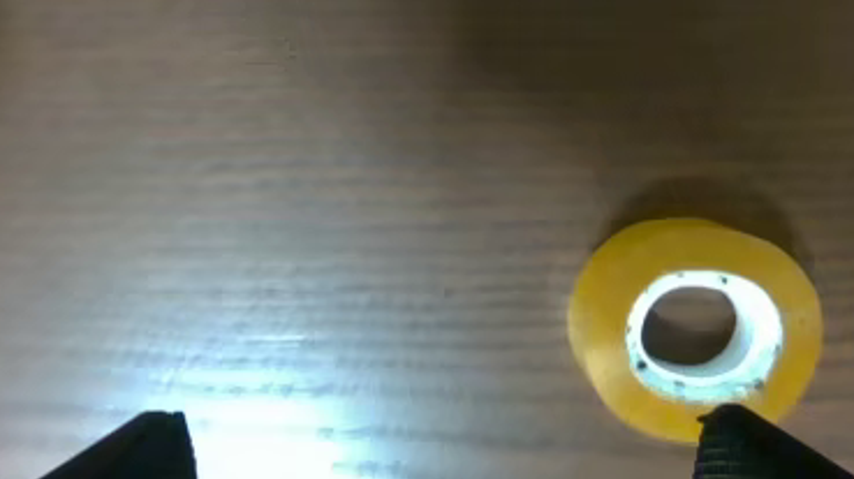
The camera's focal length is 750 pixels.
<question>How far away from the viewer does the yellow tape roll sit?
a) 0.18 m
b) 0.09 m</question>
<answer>a)</answer>
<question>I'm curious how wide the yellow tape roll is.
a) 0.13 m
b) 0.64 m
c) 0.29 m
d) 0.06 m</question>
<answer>d)</answer>
